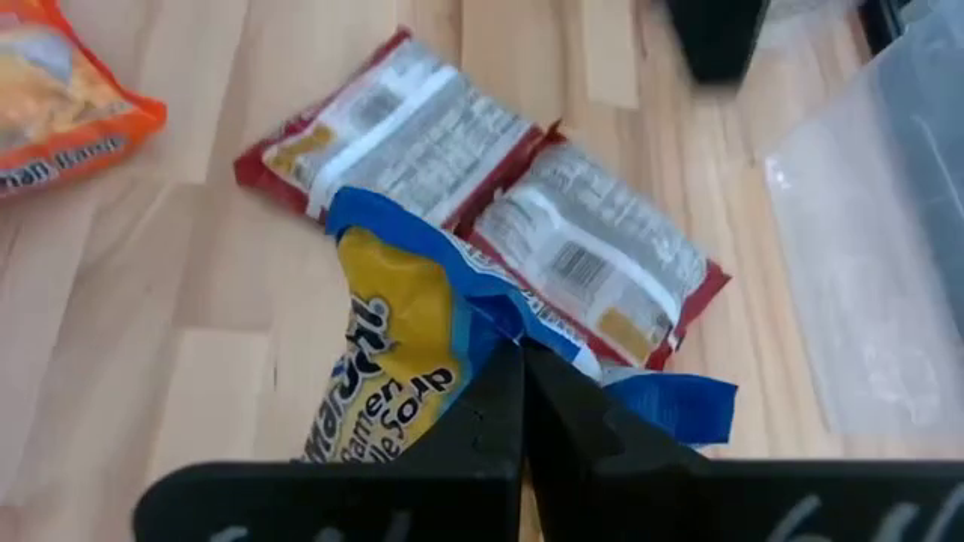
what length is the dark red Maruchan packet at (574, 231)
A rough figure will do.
13 cm
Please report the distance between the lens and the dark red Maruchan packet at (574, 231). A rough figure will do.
28 cm
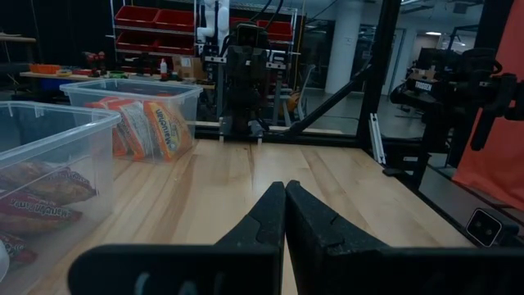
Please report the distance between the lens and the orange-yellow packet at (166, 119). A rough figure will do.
53 cm
